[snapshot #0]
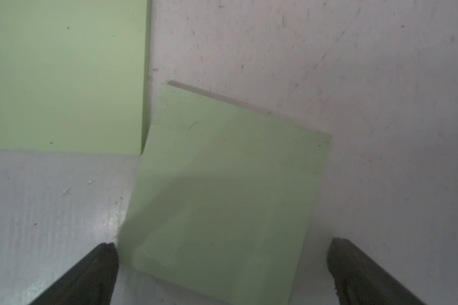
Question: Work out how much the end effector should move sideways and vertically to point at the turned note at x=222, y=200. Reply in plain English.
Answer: The alignment correction needed for the turned note at x=222, y=200 in the gripper's frame is 4 mm right and 16 mm up.

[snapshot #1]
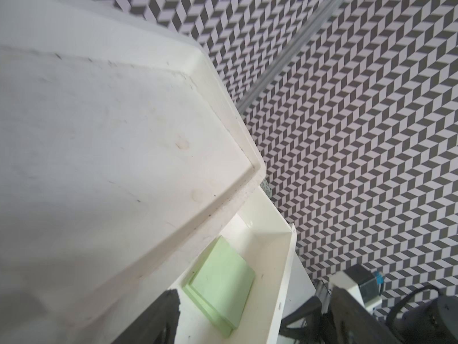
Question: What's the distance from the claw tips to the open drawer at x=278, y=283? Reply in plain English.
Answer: The straight-line distance between the gripper tips and the open drawer at x=278, y=283 is 164 mm.

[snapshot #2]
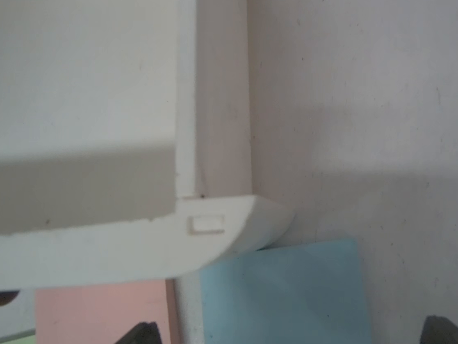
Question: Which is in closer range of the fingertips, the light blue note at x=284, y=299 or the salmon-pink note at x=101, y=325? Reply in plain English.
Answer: Between the light blue note at x=284, y=299 and the salmon-pink note at x=101, y=325, the closer to the fingers is the light blue note.

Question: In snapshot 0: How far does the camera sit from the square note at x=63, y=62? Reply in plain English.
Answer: The square note at x=63, y=62 has a depth from the camera of 101 mm.

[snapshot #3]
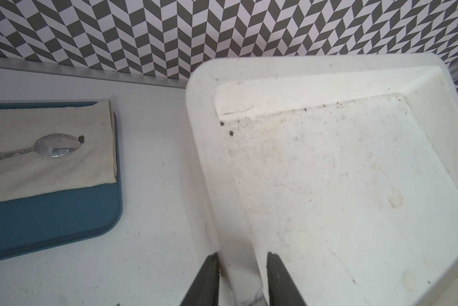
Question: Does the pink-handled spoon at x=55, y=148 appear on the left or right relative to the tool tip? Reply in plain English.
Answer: To center on the pink-handled spoon at x=55, y=148, the arm must translate left.

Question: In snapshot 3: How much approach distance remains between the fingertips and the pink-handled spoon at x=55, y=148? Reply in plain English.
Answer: Depth-wise, along the approach, the pink-handled spoon at x=55, y=148 lies in front of the fingers by 202 mm.

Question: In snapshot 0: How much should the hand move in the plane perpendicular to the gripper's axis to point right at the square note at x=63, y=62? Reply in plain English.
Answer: The lateral and vertical move bringing the gripper in line with the square note at x=63, y=62 is 69 mm left and 65 mm up.

